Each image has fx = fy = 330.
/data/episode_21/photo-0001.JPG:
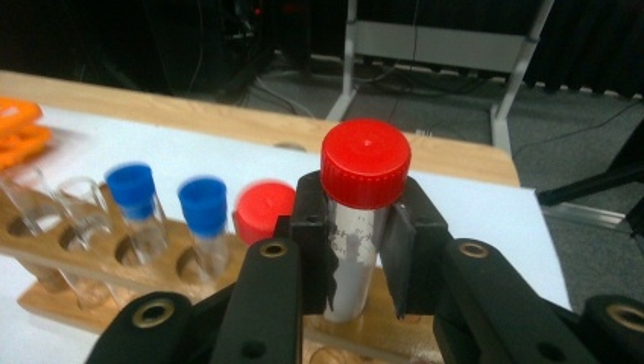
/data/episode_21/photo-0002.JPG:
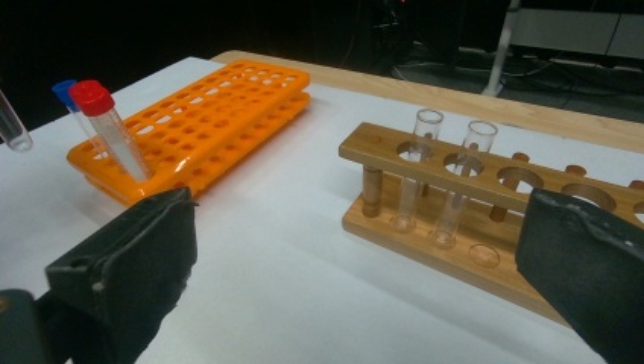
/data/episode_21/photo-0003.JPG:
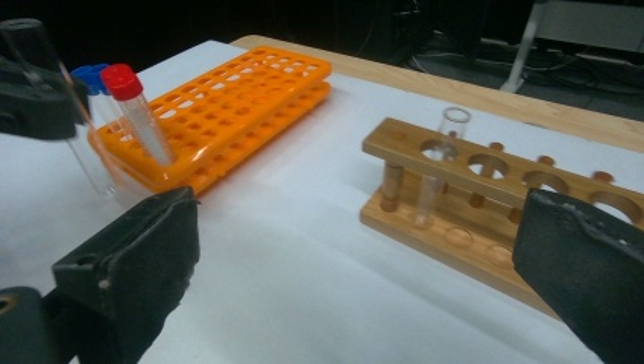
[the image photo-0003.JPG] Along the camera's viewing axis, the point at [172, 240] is 7.3 centimetres out.
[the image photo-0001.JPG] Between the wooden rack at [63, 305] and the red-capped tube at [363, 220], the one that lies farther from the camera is the wooden rack.
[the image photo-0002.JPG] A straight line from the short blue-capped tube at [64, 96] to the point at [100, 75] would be 101.2 centimetres long.
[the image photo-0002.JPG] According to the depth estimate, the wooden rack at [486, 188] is 17.5 centimetres from the camera.
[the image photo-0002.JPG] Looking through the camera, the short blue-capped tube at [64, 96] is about 24.2 centimetres away.
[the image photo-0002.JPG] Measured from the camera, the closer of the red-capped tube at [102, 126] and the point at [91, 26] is the red-capped tube at [102, 126].
